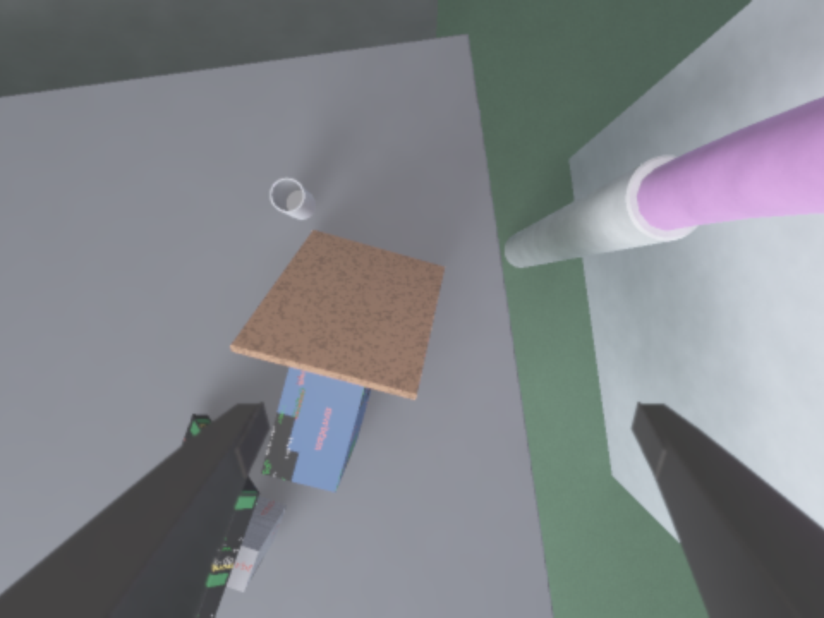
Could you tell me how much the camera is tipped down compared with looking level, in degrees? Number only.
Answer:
87
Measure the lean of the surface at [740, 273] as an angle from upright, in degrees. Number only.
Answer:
0
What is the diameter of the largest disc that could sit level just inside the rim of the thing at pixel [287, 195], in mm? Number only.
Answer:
29
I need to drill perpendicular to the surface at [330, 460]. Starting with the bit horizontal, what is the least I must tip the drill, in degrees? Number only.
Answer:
90
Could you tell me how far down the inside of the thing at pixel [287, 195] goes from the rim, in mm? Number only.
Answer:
45
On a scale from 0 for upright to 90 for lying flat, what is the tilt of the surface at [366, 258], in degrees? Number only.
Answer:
36
